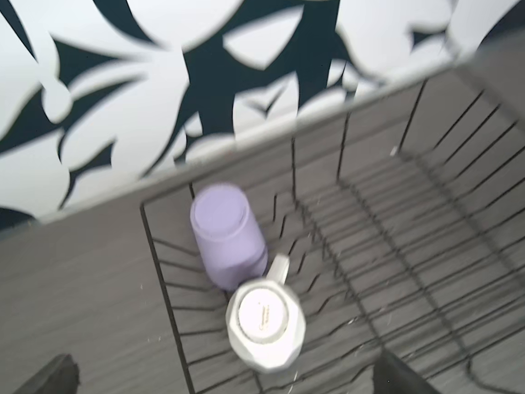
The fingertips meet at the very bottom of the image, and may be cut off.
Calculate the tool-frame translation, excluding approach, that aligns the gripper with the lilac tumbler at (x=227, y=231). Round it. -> right: 1 cm, then down: 7 cm
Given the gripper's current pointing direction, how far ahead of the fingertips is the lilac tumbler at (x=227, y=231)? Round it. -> 18 cm
